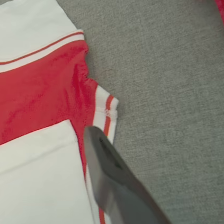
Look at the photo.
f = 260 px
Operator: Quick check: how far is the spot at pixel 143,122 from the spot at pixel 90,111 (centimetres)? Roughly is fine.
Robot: 4 centimeters
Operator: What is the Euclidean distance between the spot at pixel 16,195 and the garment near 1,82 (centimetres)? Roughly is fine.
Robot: 11 centimeters
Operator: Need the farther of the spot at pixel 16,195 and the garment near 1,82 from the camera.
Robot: the garment near 1,82
